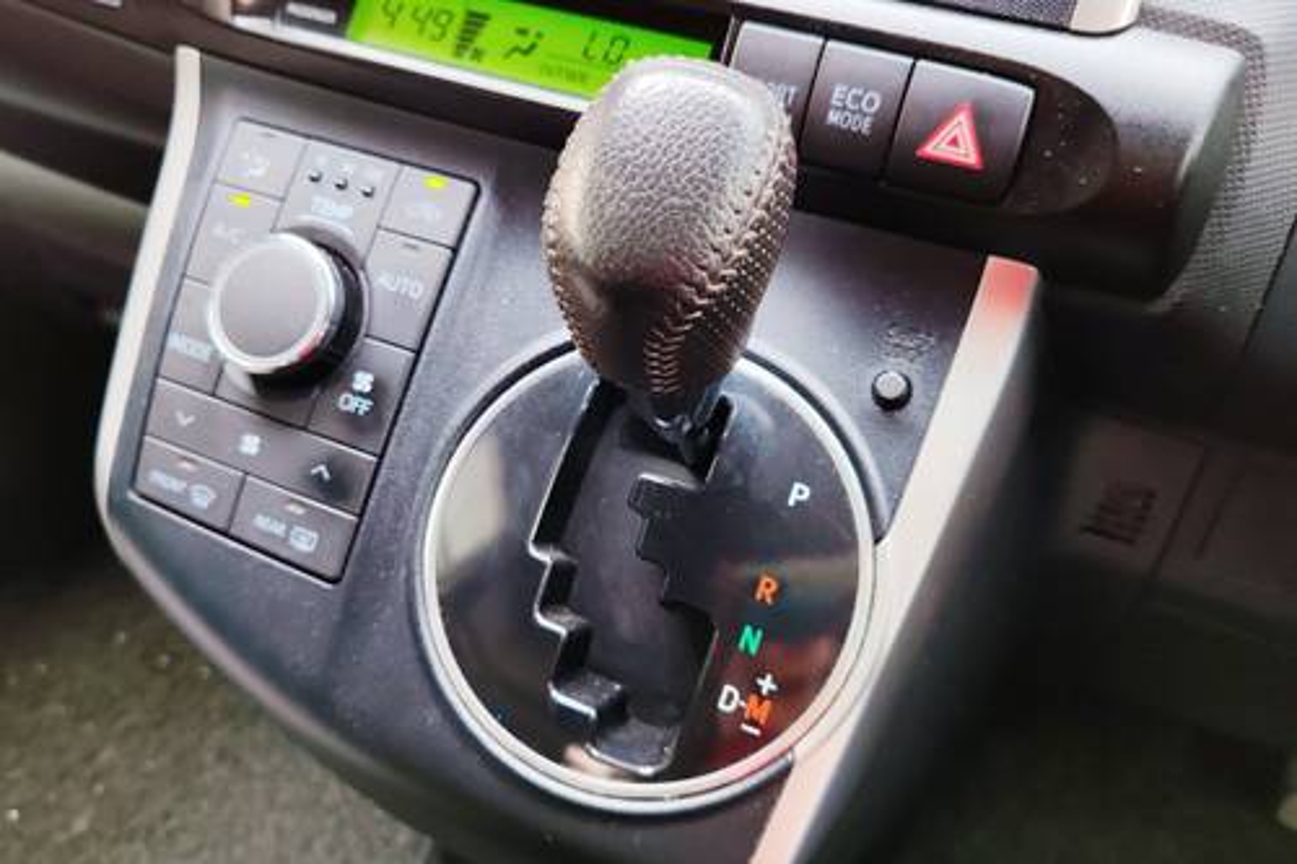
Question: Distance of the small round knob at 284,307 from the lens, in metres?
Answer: 0.704

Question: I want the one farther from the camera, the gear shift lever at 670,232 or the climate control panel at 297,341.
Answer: climate control panel

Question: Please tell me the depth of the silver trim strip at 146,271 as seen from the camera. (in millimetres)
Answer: 757

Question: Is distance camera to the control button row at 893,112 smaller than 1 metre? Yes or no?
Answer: Yes.

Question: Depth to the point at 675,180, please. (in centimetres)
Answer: 55.5

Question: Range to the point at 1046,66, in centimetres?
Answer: 62.8

